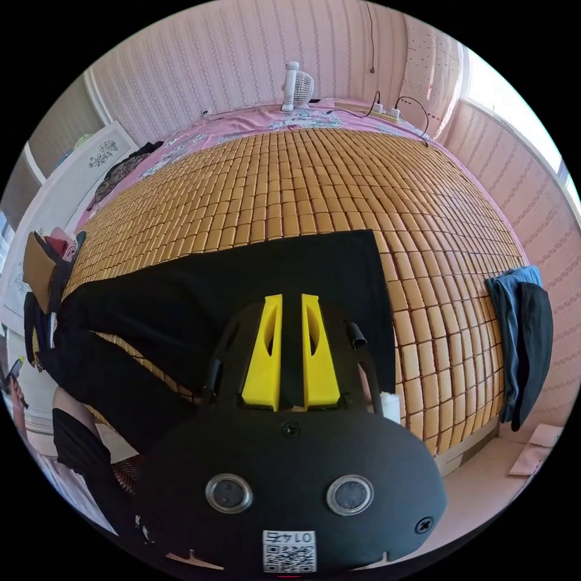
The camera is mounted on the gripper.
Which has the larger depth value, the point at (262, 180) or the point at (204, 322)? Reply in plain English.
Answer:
The point at (262, 180), it's more distant.
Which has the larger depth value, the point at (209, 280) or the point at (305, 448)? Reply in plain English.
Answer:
The point at (209, 280), it's more distant.
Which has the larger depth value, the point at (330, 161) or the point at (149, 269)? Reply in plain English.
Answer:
The point at (330, 161), it's more distant.
